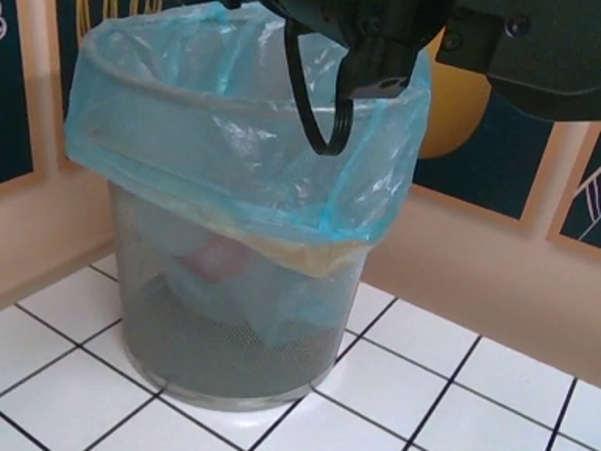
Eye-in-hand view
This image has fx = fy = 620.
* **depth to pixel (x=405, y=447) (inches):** 20.4
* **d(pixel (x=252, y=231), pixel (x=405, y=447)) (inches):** 9.9
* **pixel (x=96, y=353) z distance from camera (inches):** 22.2
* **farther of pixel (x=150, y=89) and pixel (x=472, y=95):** pixel (x=472, y=95)
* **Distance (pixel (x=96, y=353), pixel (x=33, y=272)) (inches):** 6.6
